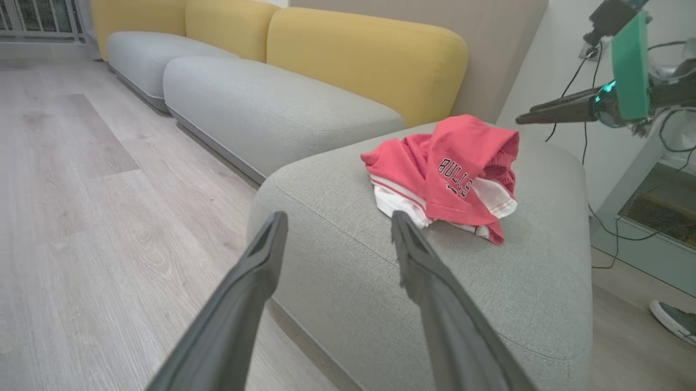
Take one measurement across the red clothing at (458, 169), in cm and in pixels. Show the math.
True span ≈ 20.2 cm
Opposite edges: (384, 141), (513, 190)
Span in pixels = √((513 - 384)² + (190 - 141)²) = 138 px
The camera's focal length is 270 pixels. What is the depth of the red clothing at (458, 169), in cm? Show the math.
Depth = focal length × true span / span in pixels = 270 × 20.2 / 138 = 39.5 cm
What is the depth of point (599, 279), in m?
0.92
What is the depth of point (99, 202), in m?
0.81
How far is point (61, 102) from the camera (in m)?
1.42
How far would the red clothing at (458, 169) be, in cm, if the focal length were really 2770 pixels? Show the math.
Depth = focal length × true span / span in pixels = 2770 × 20.2 / 138 = 405.5 cm
